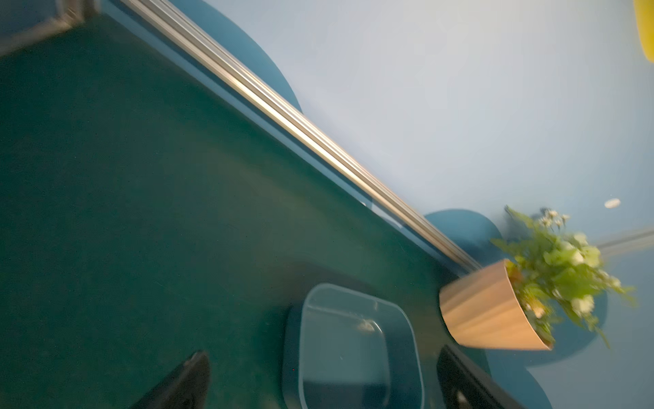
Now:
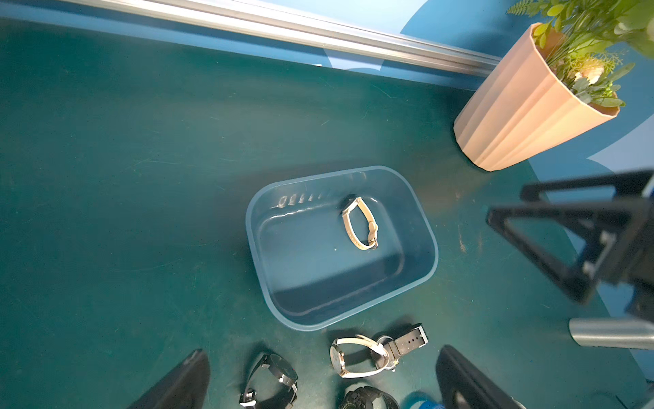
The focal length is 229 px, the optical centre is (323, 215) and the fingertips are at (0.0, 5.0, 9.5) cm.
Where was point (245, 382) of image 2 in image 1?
out of view
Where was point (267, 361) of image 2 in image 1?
out of view
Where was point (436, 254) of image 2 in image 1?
[421, 403]
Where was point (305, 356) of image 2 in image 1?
out of view
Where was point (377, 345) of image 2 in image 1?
out of view
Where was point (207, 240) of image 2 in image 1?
[252, 300]
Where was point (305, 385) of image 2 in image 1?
out of view
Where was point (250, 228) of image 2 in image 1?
[304, 311]
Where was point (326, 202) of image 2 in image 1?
[346, 312]
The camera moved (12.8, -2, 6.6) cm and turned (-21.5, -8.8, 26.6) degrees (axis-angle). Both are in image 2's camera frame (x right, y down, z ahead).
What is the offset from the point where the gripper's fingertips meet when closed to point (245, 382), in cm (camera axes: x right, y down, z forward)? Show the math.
In image 1: out of view, so can't triangulate
Depth by eye: about 25.1 cm
Right of the camera: about -8.6 cm
Down from the camera: about 17.1 cm
From the fingertips = (right, down, depth) - fingertips = (-8.6, 17.1, 25.1) - (0.0, 5.0, 9.5) = (-8.6, 12.1, 15.6) cm
If I closed now, would that point be between the fingertips? no
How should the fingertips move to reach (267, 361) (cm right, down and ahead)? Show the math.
In image 1: out of view, so can't triangulate
Depth by eye: about 24.6 cm
Right of the camera: about -6.0 cm
Down from the camera: about 14.6 cm
From the fingertips = (right, down, depth) - fingertips = (-6.0, 14.6, 24.6) - (0.0, 5.0, 9.5) = (-6.0, 9.6, 15.1) cm
If I closed now, would that point be between the fingertips? no
